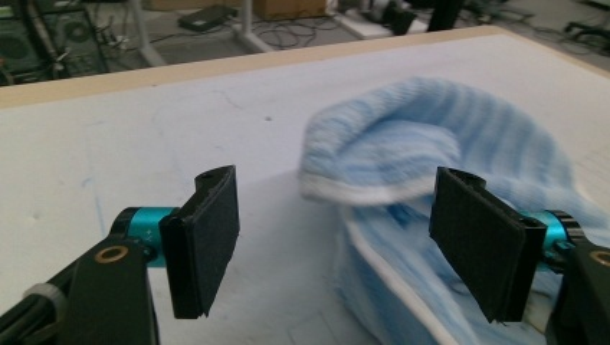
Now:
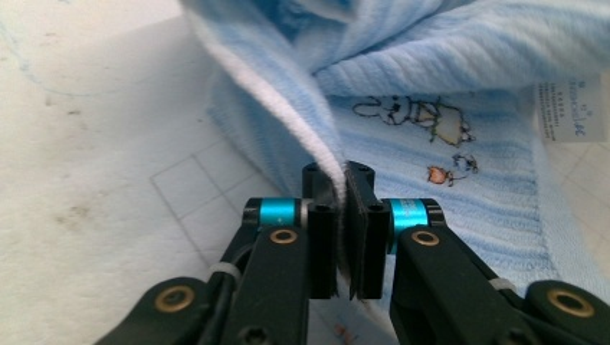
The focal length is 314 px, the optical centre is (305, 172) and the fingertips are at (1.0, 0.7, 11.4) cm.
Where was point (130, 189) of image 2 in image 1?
[272, 339]
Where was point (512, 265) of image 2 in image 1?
out of view
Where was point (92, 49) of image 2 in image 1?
[239, 195]
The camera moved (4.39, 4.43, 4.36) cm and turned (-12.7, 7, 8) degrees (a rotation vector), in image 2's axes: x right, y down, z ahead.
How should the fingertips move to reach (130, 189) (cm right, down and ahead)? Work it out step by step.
Match in image 1: (272, 339)
Lens distortion: small
Without the rotation = (272, 339) rotated by (12.7, -7, -8) degrees = (255, 265)
Disparity in x = 255 − 130 = 125 px
Pixels from centre = 255 − 305 = -50 px
Depth = (focal length × move right − pixels from centre × move ahead) / disparity = (314 × 4.39 − (-50) × 4.36) / 125 = (1378.46 − (-218)) / 125 = 1596.46 / 125 = 12.8 cm
Right of the camera = (x − centre x) × depth / focal length = (130 − 305) × 12.8 / 314 = -7.1 cm
Down from the camera = (y − centre y) × depth / focal length = (189 − 172) × 12.8 / 314 = 0.7 cm
Offset = (right, down, depth) − fingertips = (-7.1, 0.7, 12.8) − (1.0, 0.7, 11.4) = (-8.1, 0.0, 1.4) cm
Between the fingers? no
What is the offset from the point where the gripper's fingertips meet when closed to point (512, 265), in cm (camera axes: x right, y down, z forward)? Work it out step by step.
Match in image 1: out of view, so can't triangulate
Estimated depth ≈ 12.4 cm
Right of the camera = (x − centre x) × depth / focal length = (512 − 305) × 12.4 / 314 = 8.2 cm
Down from the camera = (y − centre y) × depth / focal length = (265 − 172) × 12.4 / 314 = 3.7 cm
Offset = (right, down, depth) − fingertips = (8.2, 3.7, 12.4) − (1.0, 0.7, 11.4) = (7.2, 3.0, 1.0) cm
Between the fingers? no
